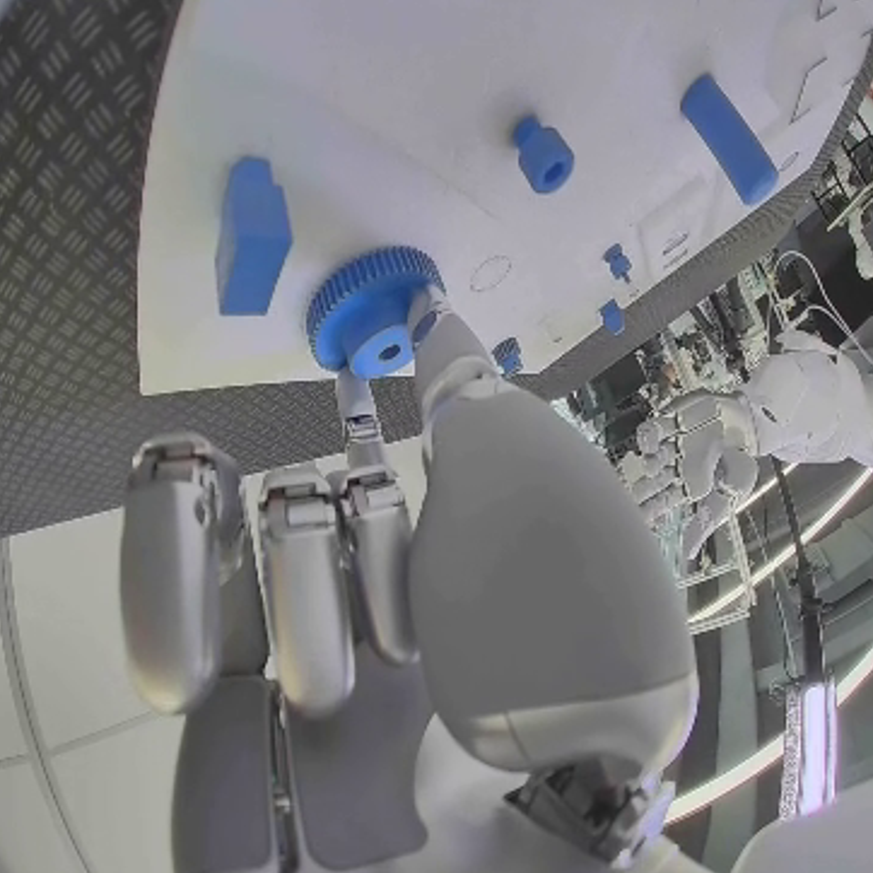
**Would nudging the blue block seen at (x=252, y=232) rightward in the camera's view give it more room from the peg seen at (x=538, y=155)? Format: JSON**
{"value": "no"}

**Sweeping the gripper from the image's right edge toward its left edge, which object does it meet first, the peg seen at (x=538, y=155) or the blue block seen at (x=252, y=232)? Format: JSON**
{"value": "the peg"}

